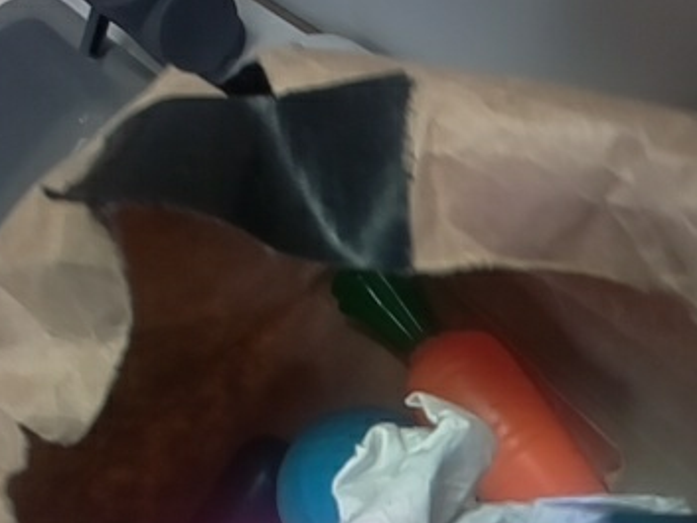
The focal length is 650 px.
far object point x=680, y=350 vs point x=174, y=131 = point x=680, y=350
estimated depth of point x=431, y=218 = 2.9 in
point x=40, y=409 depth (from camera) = 3.5 in
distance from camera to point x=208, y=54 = 10.2 in
